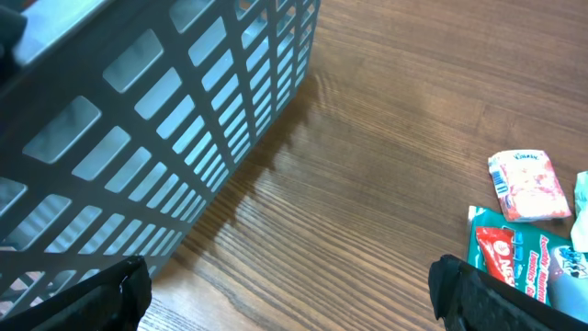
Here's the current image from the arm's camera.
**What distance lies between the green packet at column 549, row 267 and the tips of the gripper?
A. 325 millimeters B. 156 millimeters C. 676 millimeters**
A

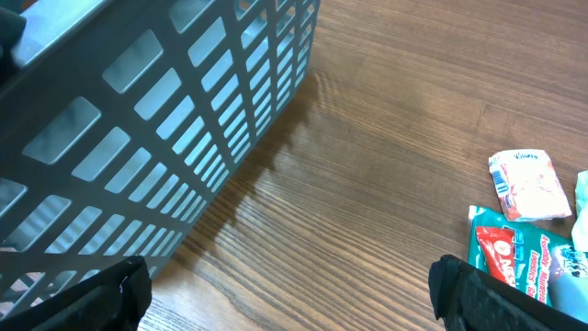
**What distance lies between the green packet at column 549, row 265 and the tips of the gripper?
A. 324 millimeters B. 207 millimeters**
A

